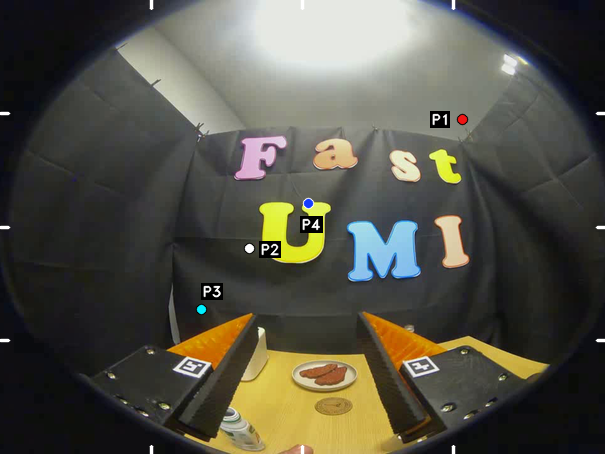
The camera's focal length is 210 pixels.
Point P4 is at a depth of 35.3 inches.
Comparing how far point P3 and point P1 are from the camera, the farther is point P1.
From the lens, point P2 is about 33.1 inches away.
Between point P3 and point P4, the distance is 28.6 inches.
